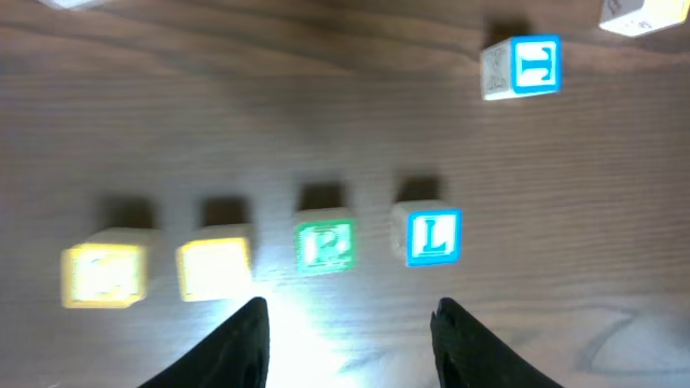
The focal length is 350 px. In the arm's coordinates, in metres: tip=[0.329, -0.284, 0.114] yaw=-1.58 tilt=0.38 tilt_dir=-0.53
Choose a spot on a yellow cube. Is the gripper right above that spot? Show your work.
Yellow cube: at (214, 262)
Where the gripper would land: (311, 238)
Offset right in the picture ≈ -0.049 m
Offset up in the picture ≈ -0.011 m
Picture right, in the arm's axes = (cos(yaw), sin(yaw)) = (cos(-1.58), sin(-1.58)) = (-0.009, -1.000)
Picture up, in the arm's axes = (-sin(yaw), cos(yaw)) = (1.000, -0.009)
Move = offset right × picture right + offset up × picture up = -0.049 × (-0.009, -1.000) + (-0.011) × (1.000, -0.009) = (-0.011, 0.049) m
New position = tip + move = (0.329, -0.284) + (-0.011, 0.049) = (0.318, -0.235) m
Distance to move = √((-0.011)² + 0.049²) = 0.050 m
Lined up (within 0.02 m)? 0.050 ≥ 0.02, so no
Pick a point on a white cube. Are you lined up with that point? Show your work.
White cube: at (633, 17)
Where the gripper would land: (311, 238)
Offset right in the picture ≈ 0.197 m
Offset up in the picture ≈ 0.127 m
Picture right, in the arm's axes = (cos(yaw), sin(yaw)) = (cos(-1.58), sin(-1.58)) = (-0.009, -1.000)
Picture up, in the arm's axes = (-sin(yaw), cos(yaw)) = (1.000, -0.009)
Move = offset right × picture right + offset up × picture up = 0.197 × (-0.009, -1.000) + 0.127 × (1.000, -0.009) = (0.125, -0.198) m
New position = tip + move = (0.329, -0.284) + (0.125, -0.198) = (0.454, -0.482) m
Distance to move = √(0.125² + (-0.198)²) = 0.234 m
Lined up (within 0.02 m)? 0.234 ≥ 0.02, so no
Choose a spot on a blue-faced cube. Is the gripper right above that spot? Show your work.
Blue-faced cube: at (521, 60)
Where the gripper would land: (311, 238)
Offset right in the picture ≈ 0.111 m
Offset up in the picture ≈ 0.093 m
Picture right, in the arm's axes = (cos(yaw), sin(yaw)) = (cos(-1.58), sin(-1.58)) = (-0.009, -1.000)
Picture up, in the arm's axes = (-sin(yaw), cos(yaw)) = (1.000, -0.009)
Move = offset right × picture right + offset up × picture up = 0.111 × (-0.009, -1.000) + 0.093 × (1.000, -0.009) = (0.092, -0.112) m
New position = tip + move = (0.329, -0.284) + (0.092, -0.112) = (0.421, -0.396) m
Distance to move = √(0.092² + (-0.112)²) = 0.145 m
Lined up (within 0.02 m)? 0.145 ≥ 0.02, so no
